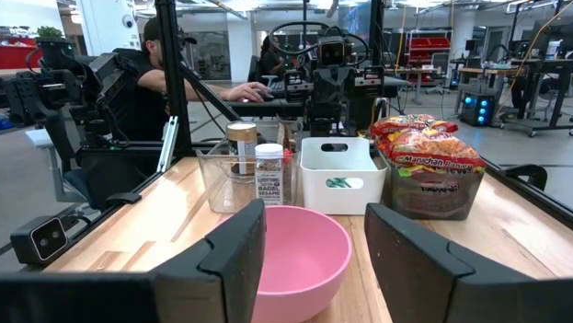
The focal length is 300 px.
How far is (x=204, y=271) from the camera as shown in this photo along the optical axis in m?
0.059

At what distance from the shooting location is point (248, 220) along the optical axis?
0.086m

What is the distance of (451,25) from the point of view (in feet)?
15.012

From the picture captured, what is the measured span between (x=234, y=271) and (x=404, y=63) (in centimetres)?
535.2

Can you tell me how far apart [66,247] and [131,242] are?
81mm

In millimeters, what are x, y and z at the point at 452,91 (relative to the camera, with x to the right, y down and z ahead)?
(2844, -1201, 5101)

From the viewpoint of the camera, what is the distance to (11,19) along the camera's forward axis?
3652 mm

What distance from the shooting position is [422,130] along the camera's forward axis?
18.86 inches

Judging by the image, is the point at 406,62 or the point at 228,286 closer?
the point at 228,286

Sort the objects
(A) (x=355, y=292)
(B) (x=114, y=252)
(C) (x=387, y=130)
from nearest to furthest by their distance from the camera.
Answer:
(A) (x=355, y=292)
(B) (x=114, y=252)
(C) (x=387, y=130)

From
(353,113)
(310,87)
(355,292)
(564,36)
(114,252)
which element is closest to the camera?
(355,292)

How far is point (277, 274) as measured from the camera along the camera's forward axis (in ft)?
1.151

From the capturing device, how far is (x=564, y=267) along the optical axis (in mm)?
366

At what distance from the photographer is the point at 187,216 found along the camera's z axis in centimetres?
49.7

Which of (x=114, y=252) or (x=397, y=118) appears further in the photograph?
(x=397, y=118)

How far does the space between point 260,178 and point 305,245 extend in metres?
0.148

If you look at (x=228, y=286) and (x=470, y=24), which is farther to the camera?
(x=470, y=24)

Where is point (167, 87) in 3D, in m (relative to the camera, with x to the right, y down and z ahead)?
(-0.293, -0.182, 0.741)

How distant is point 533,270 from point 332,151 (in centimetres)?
39.3

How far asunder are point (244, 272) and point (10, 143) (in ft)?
17.599

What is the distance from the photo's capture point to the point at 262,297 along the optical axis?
23.9cm

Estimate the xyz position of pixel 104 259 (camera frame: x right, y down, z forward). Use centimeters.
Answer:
(-24.2, 13.0, 39.5)

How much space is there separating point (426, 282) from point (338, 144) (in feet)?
1.975
